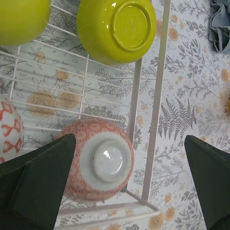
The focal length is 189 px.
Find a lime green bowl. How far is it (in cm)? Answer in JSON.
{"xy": [116, 29], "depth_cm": 22.5}
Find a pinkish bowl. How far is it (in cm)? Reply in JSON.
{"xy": [101, 165], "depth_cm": 20.9}
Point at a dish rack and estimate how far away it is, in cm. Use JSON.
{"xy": [160, 76], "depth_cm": 26.3}
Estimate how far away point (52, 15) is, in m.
0.281
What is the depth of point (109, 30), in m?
0.225
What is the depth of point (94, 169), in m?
0.205
